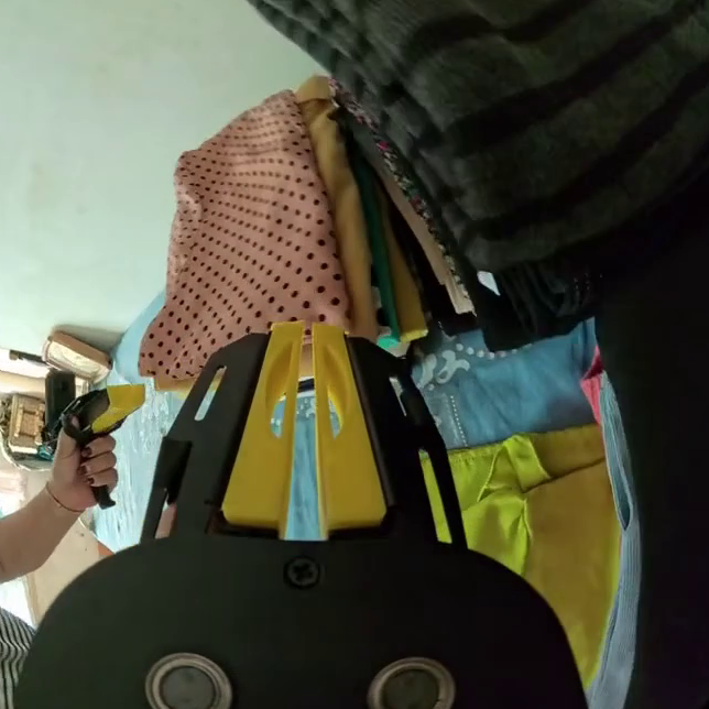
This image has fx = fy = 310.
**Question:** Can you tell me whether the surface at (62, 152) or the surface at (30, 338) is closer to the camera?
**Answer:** surface at (62, 152)

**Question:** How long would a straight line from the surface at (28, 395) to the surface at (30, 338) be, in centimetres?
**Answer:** 171.1

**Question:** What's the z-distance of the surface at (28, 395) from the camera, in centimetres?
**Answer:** 191.3

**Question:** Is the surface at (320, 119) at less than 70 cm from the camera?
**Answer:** yep

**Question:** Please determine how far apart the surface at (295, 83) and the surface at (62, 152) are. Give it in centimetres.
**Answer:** 62.2

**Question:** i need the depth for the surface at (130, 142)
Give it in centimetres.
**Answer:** 50.1

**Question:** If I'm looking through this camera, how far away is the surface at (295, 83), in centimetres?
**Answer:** 49.9

